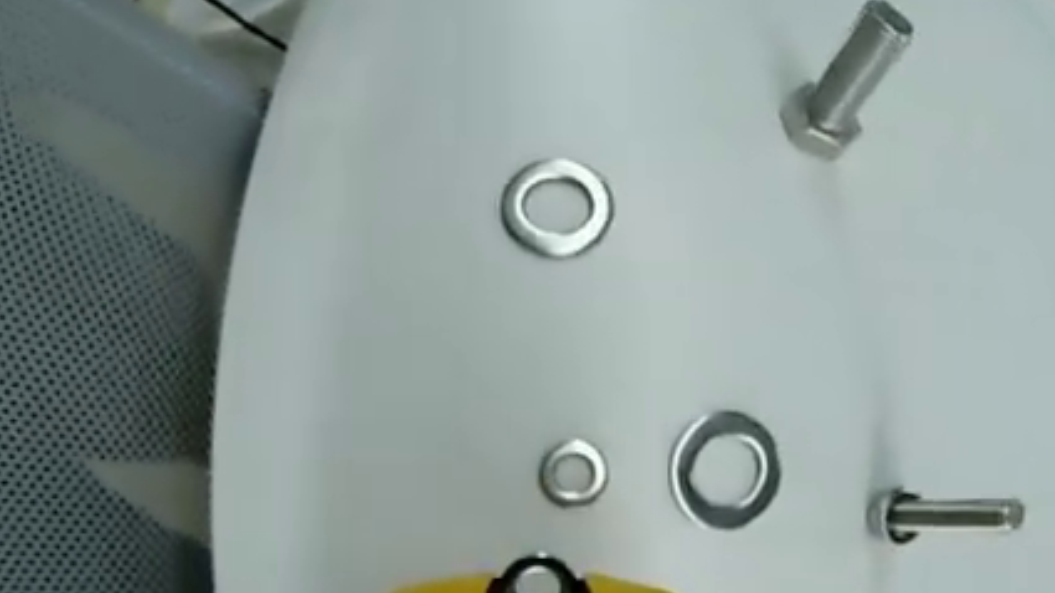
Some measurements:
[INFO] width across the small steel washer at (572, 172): 3.6 centimetres.
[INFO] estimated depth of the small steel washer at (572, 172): 17.0 centimetres.
